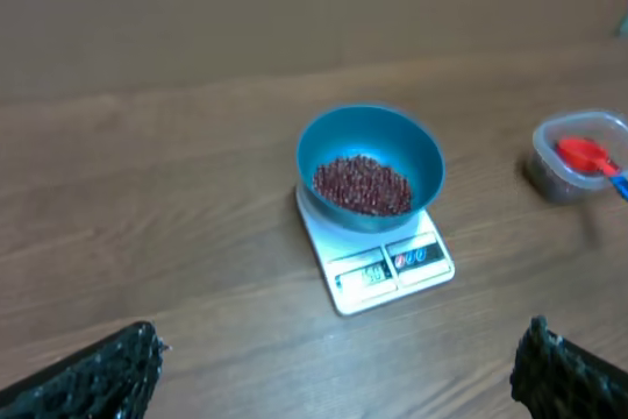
To be level with the white scale at [380, 267], the gripper must still advance 296 mm.
Depth-wise, along the approach, the blue bowl at [370, 129] lies in front of the fingers by 414 mm.
